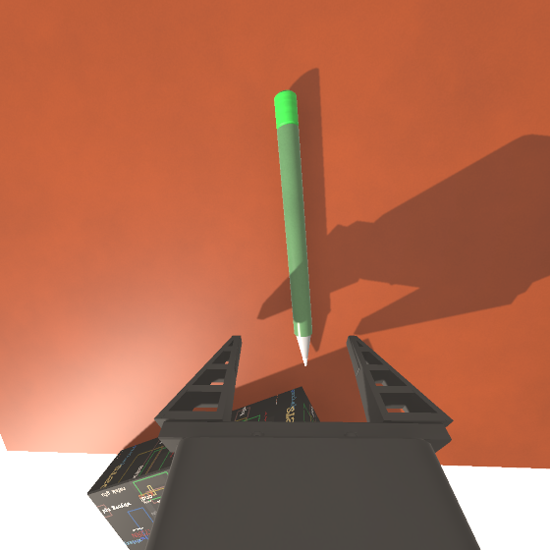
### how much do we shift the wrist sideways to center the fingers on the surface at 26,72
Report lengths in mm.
Left by 146 mm

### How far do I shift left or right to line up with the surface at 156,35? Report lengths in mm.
Left by 70 mm

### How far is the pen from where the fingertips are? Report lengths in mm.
69 mm

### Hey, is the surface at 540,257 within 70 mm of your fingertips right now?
No

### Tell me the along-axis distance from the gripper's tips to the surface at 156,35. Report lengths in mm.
76 mm

